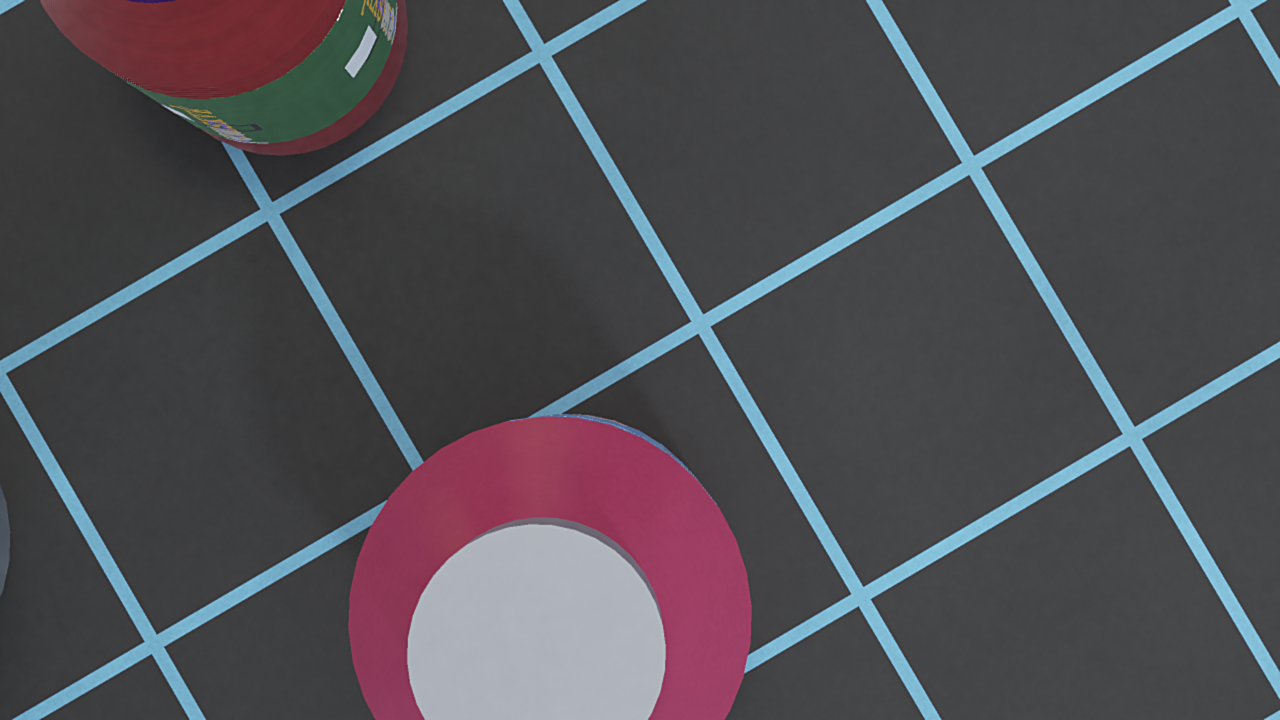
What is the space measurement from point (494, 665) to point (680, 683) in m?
0.03

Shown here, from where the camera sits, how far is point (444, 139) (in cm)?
31.7

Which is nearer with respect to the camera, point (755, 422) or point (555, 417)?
point (555, 417)

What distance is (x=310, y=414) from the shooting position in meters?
0.32

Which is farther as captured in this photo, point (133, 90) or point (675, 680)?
point (133, 90)

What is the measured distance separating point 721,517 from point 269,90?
0.307 ft

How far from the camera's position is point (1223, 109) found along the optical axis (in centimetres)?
31.8

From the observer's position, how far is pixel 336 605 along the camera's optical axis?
0.32 m

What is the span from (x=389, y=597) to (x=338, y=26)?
88 millimetres

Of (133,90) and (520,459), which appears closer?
(520,459)

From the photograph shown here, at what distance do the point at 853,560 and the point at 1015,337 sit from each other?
0.163 feet

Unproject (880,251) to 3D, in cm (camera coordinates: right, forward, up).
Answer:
(4.3, 31.7, 2.0)

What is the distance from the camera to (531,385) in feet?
1.04

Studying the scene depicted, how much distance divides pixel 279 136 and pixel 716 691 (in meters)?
0.12

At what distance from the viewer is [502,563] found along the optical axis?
204 millimetres

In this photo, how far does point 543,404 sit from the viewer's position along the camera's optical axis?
31.6 cm

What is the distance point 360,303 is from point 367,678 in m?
0.10

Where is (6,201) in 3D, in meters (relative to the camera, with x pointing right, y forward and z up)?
(-0.114, 0.317, 0.029)

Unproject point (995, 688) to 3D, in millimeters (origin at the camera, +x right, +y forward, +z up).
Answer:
(64, 315, -59)

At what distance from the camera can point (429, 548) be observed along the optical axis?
22.4 cm

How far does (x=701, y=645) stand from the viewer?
0.746ft
